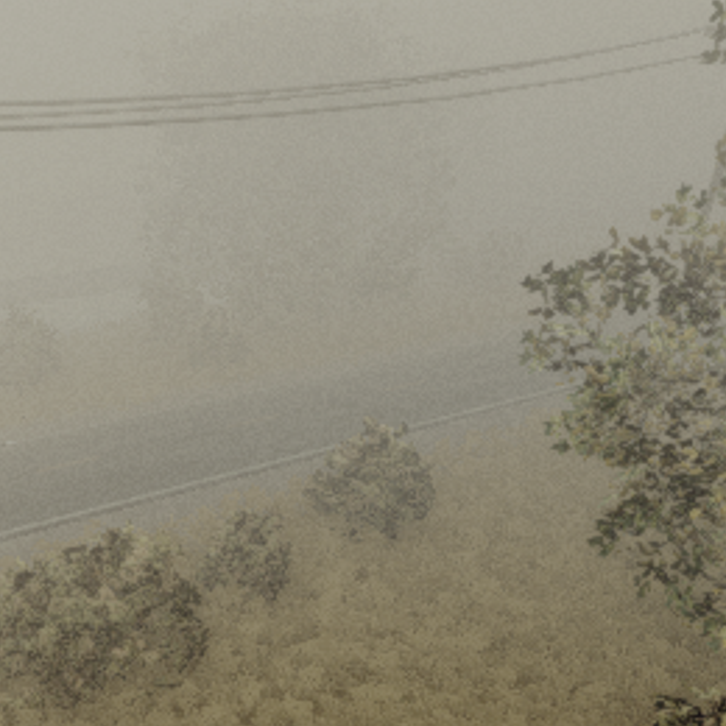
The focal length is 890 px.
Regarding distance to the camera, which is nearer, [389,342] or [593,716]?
[593,716]

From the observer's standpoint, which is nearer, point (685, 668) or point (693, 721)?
point (693, 721)

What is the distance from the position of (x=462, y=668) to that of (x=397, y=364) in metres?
24.0

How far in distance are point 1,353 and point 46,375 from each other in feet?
7.15

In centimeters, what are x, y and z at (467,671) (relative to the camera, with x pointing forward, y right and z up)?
(1808, 211, -627)

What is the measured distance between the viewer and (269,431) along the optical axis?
31.7m

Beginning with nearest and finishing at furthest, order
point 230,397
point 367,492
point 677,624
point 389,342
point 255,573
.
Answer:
point 677,624, point 255,573, point 367,492, point 230,397, point 389,342

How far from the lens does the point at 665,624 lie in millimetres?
20151

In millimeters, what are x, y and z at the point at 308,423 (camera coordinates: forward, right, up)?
(32694, -2032, -2244)

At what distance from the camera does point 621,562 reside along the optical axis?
2271cm

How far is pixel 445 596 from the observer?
20773mm

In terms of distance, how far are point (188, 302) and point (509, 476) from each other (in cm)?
2253

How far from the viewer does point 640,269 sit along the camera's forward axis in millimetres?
13132

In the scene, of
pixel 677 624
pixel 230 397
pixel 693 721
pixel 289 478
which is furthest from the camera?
pixel 230 397

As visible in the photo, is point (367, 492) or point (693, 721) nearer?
point (693, 721)

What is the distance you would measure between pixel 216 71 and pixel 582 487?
27804 millimetres

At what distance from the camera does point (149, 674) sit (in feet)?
55.9

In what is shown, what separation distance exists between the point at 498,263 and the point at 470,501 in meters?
33.6
